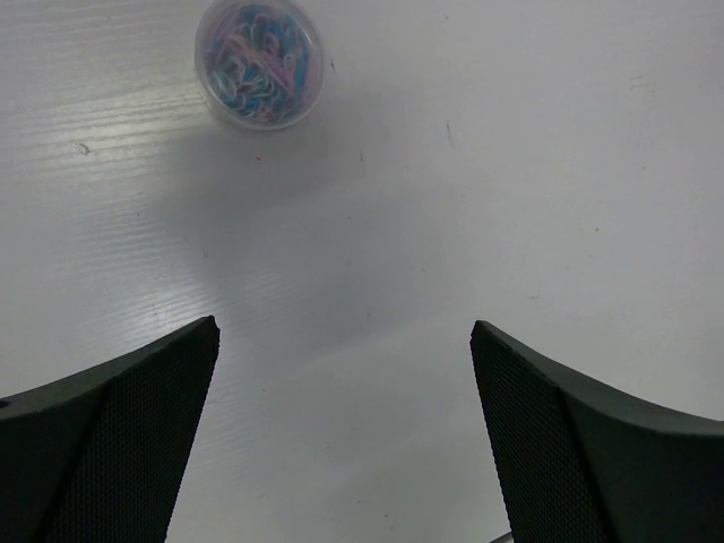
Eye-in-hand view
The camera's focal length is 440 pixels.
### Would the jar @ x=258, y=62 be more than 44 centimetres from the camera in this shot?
No

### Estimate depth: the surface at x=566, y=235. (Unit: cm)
35.0

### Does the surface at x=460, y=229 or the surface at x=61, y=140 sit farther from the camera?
surface at x=460, y=229

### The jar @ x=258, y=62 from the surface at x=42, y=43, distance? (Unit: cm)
10.6

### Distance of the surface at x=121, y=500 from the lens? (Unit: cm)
9.1

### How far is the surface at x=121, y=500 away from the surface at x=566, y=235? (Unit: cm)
34.4

